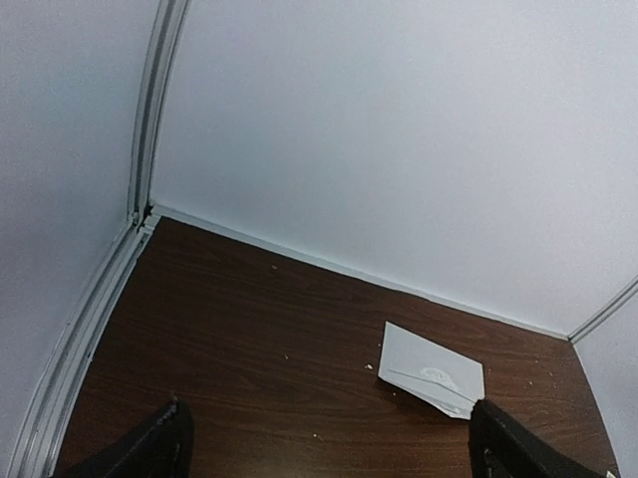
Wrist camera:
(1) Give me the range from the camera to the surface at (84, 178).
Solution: Approximately 30.5 centimetres.
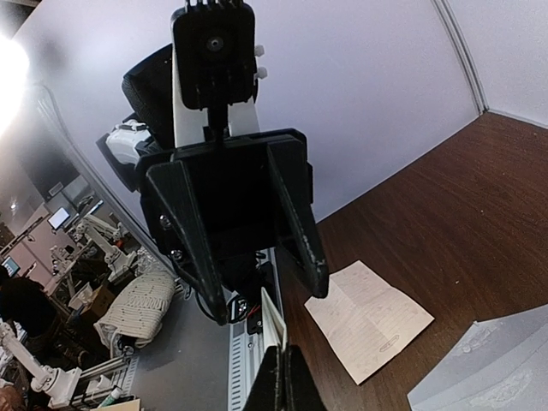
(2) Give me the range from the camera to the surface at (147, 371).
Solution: Approximately 59.2 centimetres.
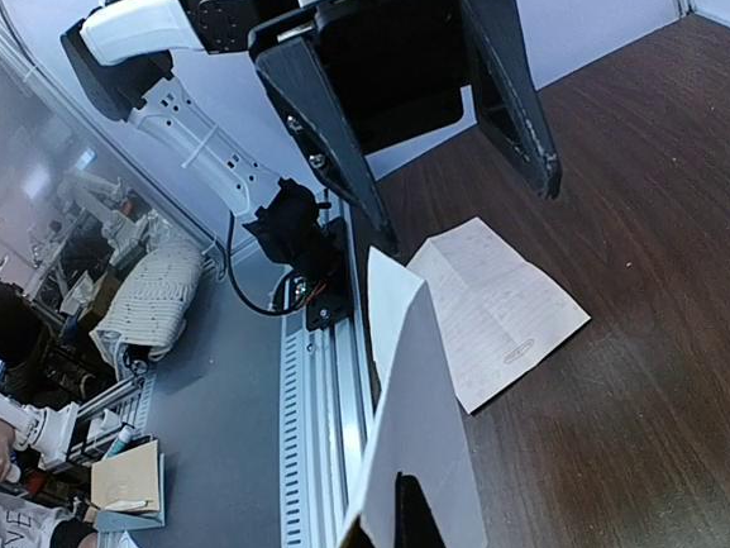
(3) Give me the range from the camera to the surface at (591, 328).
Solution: Approximately 34.0 centimetres.
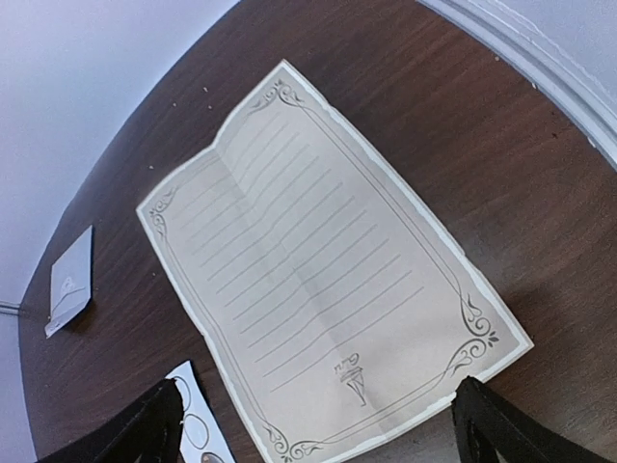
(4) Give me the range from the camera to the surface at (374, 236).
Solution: Approximately 19.6 centimetres.
